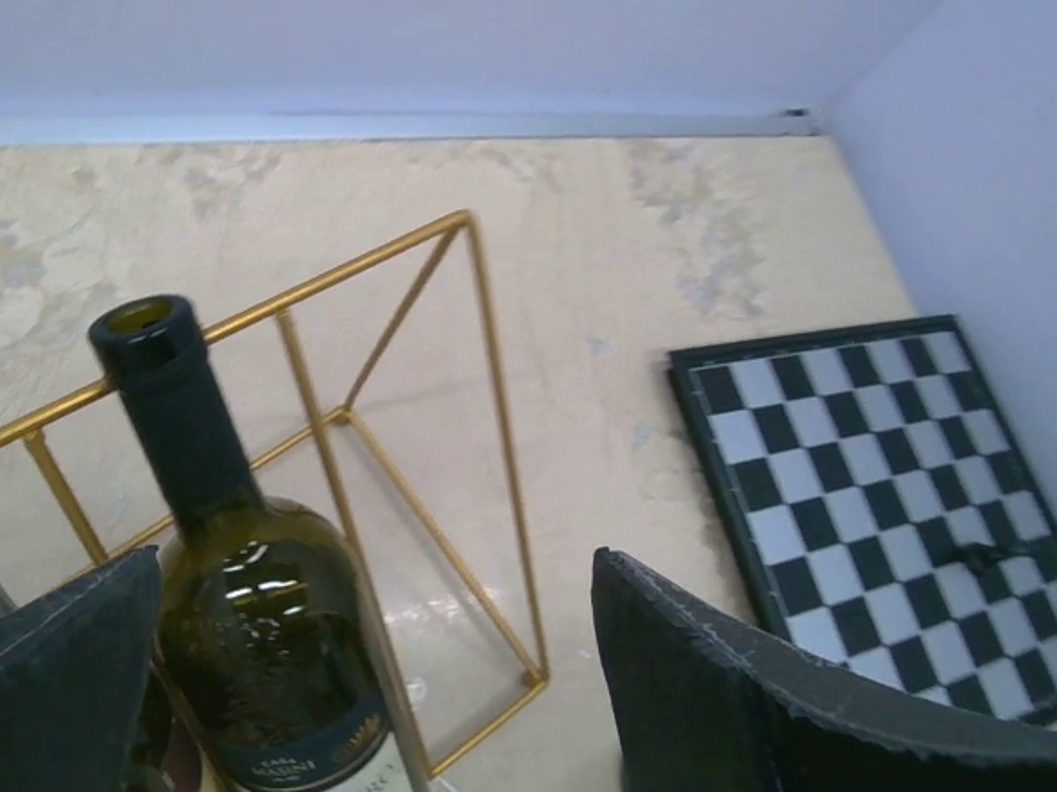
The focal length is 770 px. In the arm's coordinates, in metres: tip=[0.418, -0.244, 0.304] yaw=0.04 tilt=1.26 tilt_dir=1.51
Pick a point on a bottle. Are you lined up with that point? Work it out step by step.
Bottle: pixel (269, 635)
Going straight down, the gripper lands at: (286, 642)
Offset right in the image ≈ -0.006 m
Offset up in the image ≈ 0.002 m
Image right, in the arm's axes = (cos(yaw), sin(yaw)) = (cos(0.04), sin(0.04)) = (0.999, 0.040)
Image up, in the arm's axes = (-sin(yaw), cos(yaw)) = (-0.040, 0.999)
Move = offset right × image right + offset up × image up = -0.006 × (0.999, 0.040) + 0.002 × (-0.040, 0.999) = (-0.006, 0.002) m
Target = tip + move = (0.418, -0.244) + (-0.006, 0.002) = (0.412, -0.242) m
Length of the move = √((-0.006)² + 0.002²) = 0.006 m
Lined up (within 0.02 m)? 0.006 < 0.02, so yes
